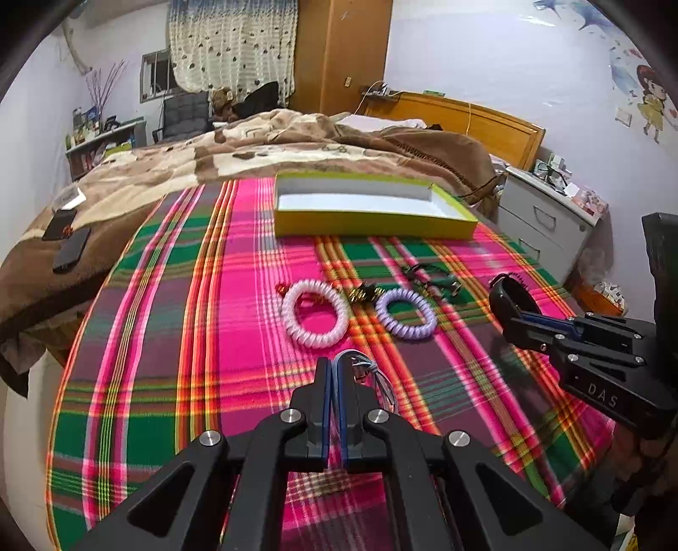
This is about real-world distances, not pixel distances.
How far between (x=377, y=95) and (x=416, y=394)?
7.050 ft

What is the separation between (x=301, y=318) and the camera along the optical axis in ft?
0.665

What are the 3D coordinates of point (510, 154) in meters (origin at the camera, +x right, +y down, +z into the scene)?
(0.895, -0.729, 0.961)

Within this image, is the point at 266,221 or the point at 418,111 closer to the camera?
the point at 266,221

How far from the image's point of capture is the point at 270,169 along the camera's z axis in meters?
0.668

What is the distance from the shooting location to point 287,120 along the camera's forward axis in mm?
1188

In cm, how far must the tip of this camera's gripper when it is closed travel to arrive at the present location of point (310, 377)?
4.4

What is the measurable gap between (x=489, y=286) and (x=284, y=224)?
245mm

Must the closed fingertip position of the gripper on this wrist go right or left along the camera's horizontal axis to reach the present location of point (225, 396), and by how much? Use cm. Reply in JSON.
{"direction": "left", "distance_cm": 7.0}

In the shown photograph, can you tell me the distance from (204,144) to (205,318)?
1113 mm

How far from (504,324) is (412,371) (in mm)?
81

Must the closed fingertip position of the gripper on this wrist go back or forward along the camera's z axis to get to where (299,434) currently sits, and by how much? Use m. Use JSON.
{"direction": "back", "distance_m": 0.061}

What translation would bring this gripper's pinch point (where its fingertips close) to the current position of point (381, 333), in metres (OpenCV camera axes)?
(0.035, -0.006, 0.069)

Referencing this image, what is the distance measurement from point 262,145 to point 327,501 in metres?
1.166

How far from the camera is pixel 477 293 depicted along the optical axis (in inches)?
9.88

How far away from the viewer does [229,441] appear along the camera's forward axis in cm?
6.5

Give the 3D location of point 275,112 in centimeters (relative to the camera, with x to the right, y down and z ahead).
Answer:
(-35.6, -108.0, 121.8)

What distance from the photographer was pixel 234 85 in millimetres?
1739

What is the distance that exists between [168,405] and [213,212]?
0.936 ft

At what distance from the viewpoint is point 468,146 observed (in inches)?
31.22

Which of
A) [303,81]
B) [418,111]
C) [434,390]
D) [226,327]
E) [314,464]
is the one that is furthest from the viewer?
[303,81]

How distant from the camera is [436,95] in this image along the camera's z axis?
1.272m

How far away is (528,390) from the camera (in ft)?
0.532

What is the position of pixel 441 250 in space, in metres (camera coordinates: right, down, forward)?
(0.134, -0.059, 0.309)

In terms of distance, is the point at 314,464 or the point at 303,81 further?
the point at 303,81

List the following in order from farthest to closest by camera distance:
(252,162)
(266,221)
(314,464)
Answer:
(252,162)
(266,221)
(314,464)

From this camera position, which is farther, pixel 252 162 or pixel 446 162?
pixel 446 162
